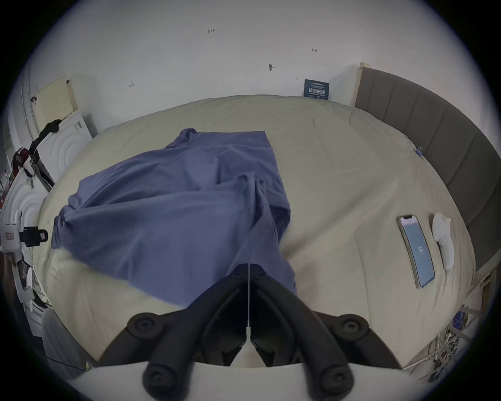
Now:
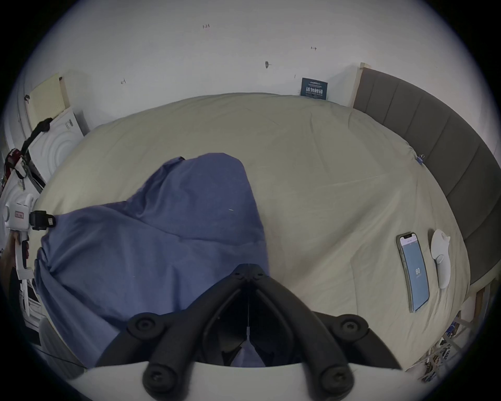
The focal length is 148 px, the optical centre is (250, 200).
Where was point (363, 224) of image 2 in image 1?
[364, 203]
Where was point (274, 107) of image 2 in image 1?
[279, 107]
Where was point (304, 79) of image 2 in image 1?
[306, 80]
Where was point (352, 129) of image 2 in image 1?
[353, 125]
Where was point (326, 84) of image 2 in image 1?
[327, 84]
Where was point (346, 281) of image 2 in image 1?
[350, 252]
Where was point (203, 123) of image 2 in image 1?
[214, 122]
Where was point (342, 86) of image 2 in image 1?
[343, 86]
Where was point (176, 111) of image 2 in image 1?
[186, 112]
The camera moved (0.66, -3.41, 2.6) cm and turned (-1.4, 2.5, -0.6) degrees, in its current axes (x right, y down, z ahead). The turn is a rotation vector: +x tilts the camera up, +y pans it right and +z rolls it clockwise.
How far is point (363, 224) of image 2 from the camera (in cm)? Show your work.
Match in image 1: (364, 203)
Lens distortion: too large to triangulate
Depth ≈ 18.5 cm
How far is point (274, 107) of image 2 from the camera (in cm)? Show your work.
Match in image 1: (279, 107)
Lens distortion: too large to triangulate
Depth ≈ 47.9 cm
